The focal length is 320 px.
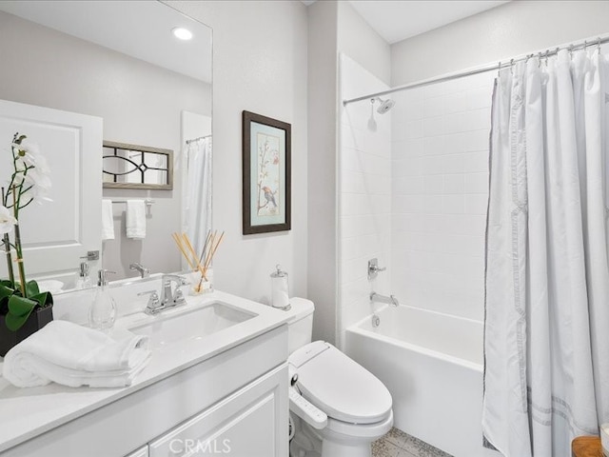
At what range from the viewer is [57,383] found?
0.76m

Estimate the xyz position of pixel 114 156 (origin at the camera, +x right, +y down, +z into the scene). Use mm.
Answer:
(-734, -278, 1251)

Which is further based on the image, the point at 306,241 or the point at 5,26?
the point at 306,241

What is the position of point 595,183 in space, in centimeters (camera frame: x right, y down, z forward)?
(112, -17, 125)

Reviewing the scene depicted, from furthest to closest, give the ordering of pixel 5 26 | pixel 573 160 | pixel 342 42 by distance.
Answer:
pixel 342 42
pixel 573 160
pixel 5 26

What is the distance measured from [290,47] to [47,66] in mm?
1336

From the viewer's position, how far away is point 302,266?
2129mm

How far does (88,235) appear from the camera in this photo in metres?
1.19

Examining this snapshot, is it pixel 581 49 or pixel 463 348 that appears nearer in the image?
pixel 581 49

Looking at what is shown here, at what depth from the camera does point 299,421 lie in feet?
5.65

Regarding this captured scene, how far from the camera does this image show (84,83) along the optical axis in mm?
1158

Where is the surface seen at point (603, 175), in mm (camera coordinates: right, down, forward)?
(1164, -205, 1259)

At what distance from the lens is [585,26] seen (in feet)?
5.98

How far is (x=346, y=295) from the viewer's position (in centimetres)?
207

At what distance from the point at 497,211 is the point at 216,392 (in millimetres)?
1370

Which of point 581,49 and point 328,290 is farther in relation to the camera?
point 328,290

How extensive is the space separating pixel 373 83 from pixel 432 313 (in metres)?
1.75

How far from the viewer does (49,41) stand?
109 centimetres

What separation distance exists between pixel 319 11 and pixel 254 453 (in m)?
2.37

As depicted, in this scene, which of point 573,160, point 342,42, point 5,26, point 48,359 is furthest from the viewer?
point 342,42

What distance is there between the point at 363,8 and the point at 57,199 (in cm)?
208

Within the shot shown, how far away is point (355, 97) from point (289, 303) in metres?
1.39

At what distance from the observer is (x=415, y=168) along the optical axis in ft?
8.20
